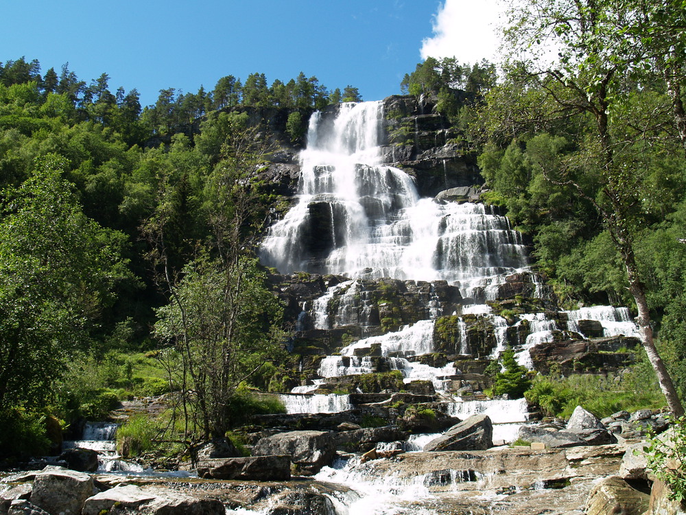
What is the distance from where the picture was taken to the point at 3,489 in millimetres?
8234

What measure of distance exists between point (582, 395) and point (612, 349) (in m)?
7.27

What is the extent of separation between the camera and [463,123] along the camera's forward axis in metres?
60.3

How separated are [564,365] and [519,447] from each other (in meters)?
12.8

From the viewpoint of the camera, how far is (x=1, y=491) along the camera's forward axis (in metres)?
8.09

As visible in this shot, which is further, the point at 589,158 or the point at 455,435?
the point at 455,435

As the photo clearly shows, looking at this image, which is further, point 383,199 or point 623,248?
point 383,199

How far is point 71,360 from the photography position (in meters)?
13.4

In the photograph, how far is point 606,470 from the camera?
32.9 feet

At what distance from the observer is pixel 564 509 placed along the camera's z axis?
8109mm

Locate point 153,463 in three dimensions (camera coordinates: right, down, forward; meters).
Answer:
(-4.81, 5.23, 11.99)

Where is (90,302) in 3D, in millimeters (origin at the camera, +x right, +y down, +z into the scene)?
(-14259, 2541, 26750)

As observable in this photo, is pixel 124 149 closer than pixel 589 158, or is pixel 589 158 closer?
pixel 589 158

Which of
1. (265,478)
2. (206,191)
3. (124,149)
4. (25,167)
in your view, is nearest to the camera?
(265,478)

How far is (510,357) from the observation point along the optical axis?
22.2m

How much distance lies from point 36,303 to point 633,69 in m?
13.6

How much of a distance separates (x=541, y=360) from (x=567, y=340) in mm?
2010

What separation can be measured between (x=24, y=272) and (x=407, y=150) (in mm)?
55210

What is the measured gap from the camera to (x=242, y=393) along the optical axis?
17.4 metres

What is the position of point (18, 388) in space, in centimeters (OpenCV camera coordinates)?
(-810, 328, 1182)

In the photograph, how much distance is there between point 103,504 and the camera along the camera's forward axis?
6984mm

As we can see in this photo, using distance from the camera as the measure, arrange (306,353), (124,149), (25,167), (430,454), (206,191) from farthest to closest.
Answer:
(124,149) → (206,191) → (25,167) → (306,353) → (430,454)

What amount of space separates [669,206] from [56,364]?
133 ft
